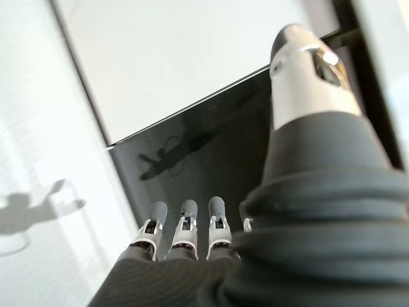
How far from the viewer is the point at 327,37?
9.55 inches

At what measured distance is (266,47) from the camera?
28.7 centimetres
